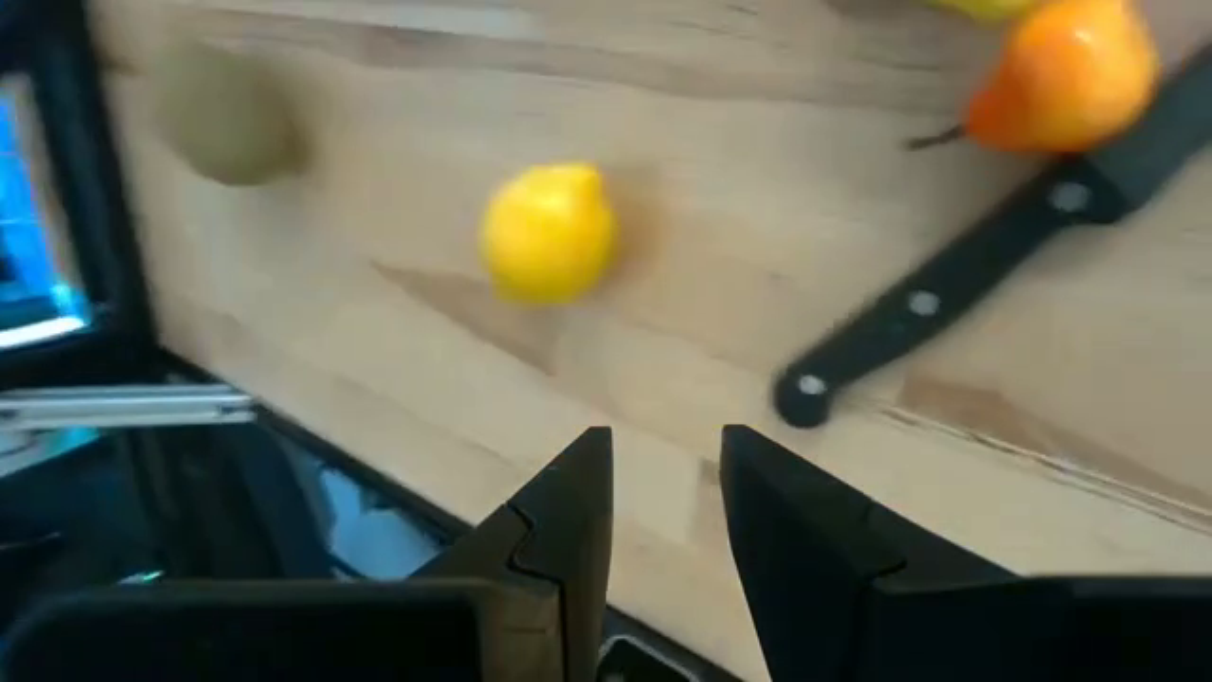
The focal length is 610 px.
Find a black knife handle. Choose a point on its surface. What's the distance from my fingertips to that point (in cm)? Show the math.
Where the fingertips would meet: pixel (678, 445), depth ≈ 10.9 cm
Black knife handle: pixel (1067, 196), depth ≈ 14.0 cm
Forward = object depth − fingertip depth = 14.0 − 10.9 = 3.1 cm
Right of the fingertips ≈ 9.3 cm
Down from the fingertips ≈ -5.2 cm
Distance = √(forward² + right² + down²) = √(3.1² + 9.3² + (-5.2)²) = 11.1 cm
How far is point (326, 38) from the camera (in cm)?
27.0
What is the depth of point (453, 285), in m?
0.274
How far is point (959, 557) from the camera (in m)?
0.061
